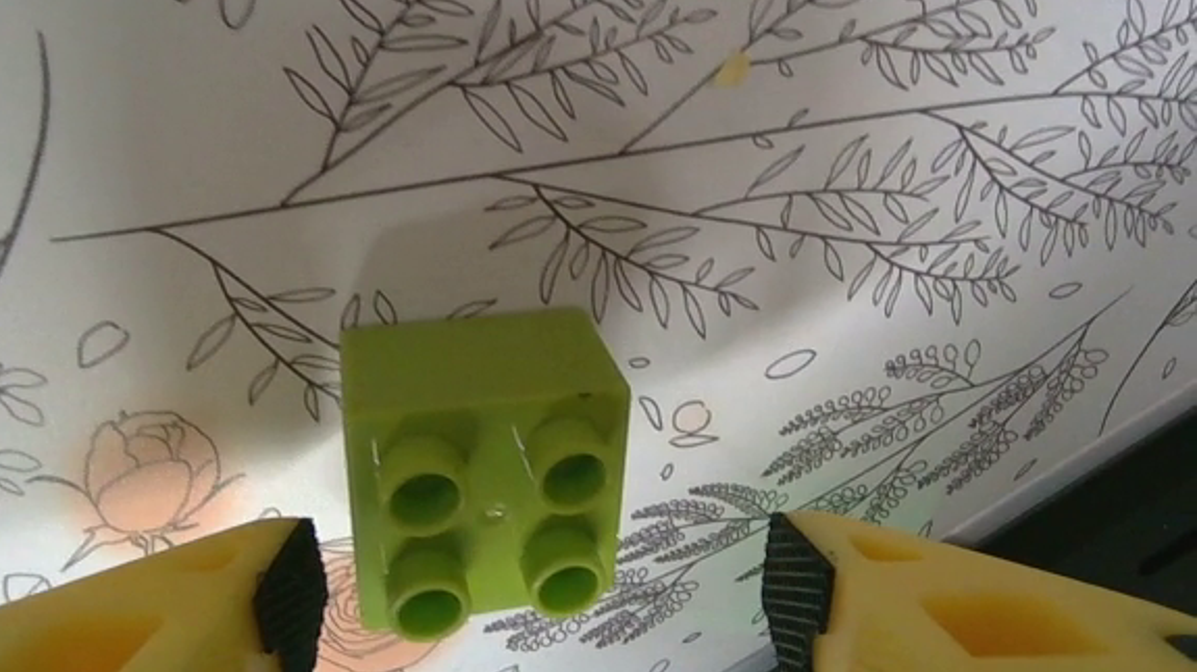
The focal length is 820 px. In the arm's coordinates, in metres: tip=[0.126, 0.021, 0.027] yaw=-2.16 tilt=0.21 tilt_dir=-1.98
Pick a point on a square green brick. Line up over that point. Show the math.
Square green brick: at (486, 473)
Where the gripper would land: (547, 552)
Offset right in the picture ≈ -0.007 m
Offset up in the picture ≈ 0.011 m
Picture right, in the arm's axes = (cos(yaw), sin(yaw)) = (cos(-2.16), sin(-2.16)) = (-0.556, -0.831)
Picture up, in the arm's axes = (-sin(yaw), cos(yaw)) = (0.831, -0.556)
Move = offset right × picture right + offset up × picture up = -0.007 × (-0.556, -0.831) + 0.011 × (0.831, -0.556) = (0.013, 0.000) m
New position = tip + move = (0.126, 0.021) + (0.013, 0.000) = (0.139, 0.021) m
Length of the move = √(0.013² + 0.000²) = 0.013 m
Lined up to begin with (within 0.02 m)? 0.013 < 0.02, so yes
